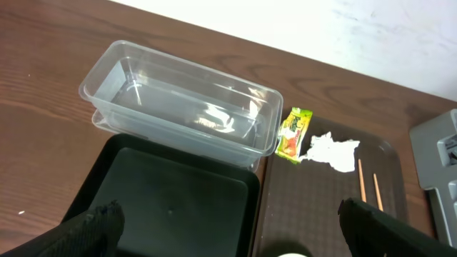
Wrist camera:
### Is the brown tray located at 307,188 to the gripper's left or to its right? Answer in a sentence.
Measured against the claw, the brown tray located at 307,188 lies right.

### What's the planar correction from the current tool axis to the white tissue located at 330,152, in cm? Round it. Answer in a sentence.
Aligning the claw with the white tissue located at 330,152 in the end effector's frame takes 21 cm right and 18 cm down.

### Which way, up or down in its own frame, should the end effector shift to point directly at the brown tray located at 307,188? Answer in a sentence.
To aim directly at the brown tray located at 307,188, the end effector must shift, in its own frame, down.

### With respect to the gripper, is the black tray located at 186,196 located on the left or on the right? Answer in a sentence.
With the gripper as reference, the black tray located at 186,196 sits to the left.

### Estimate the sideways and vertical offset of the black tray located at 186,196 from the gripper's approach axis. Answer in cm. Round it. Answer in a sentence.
Aligning the claw with the black tray located at 186,196 in the gripper's own frame takes 7 cm left and 21 cm down.

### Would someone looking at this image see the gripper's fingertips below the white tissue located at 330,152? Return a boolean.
True.

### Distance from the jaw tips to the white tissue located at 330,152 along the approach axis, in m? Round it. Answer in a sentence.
In the gripper's forward direction, the gap from the tips to the white tissue located at 330,152 measures 0.34 m.

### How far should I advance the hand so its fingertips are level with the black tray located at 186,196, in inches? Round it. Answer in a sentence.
To be level with the black tray located at 186,196, the gripper must still advance 9 in.

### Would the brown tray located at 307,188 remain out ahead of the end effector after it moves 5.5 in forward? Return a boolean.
true

